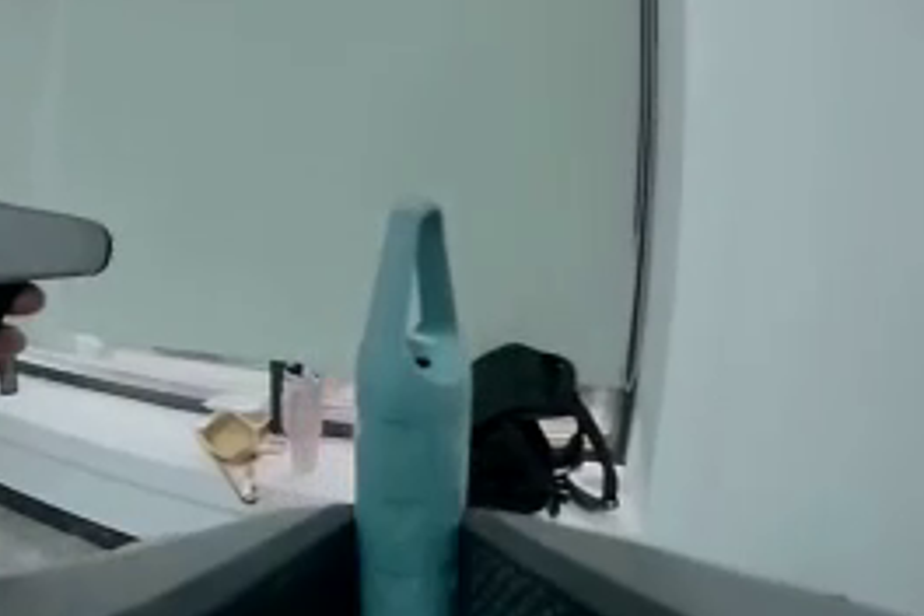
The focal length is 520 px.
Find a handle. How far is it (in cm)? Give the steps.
Pixel: (407, 383)
Edge pixels: (358, 484), (463, 484)
Size in the image = 463 - 358 = 105 px
True size: about 2.0 cm
Distance = focal length * true size / size in the image = 520 * 2.0 / 105 = 9.9 cm
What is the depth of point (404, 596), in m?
0.097
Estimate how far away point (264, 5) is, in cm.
127.0
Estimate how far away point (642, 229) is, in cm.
114.6
